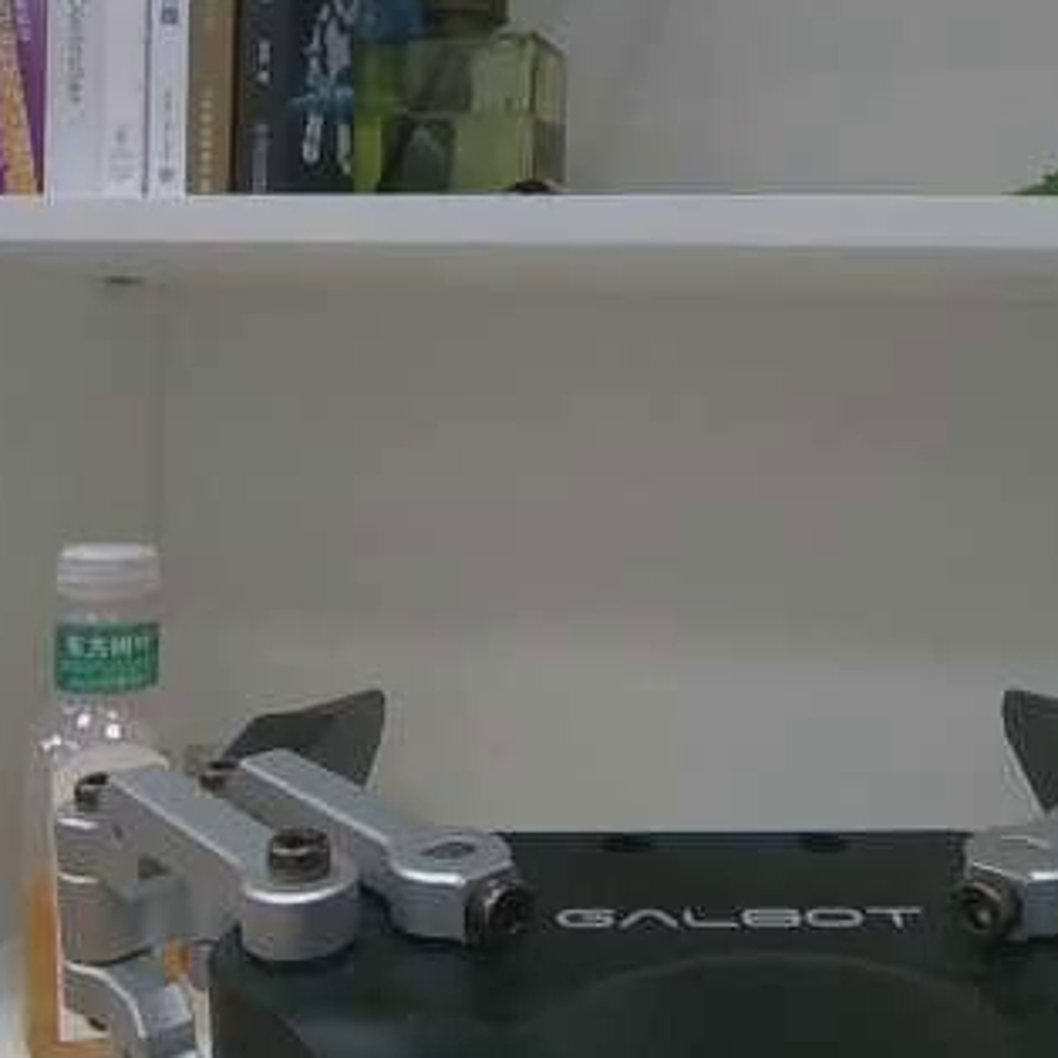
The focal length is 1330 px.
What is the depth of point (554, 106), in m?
0.611
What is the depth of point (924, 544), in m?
0.686
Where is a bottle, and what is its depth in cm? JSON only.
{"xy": [463, 99], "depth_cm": 60.0}
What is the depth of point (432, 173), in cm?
61.0
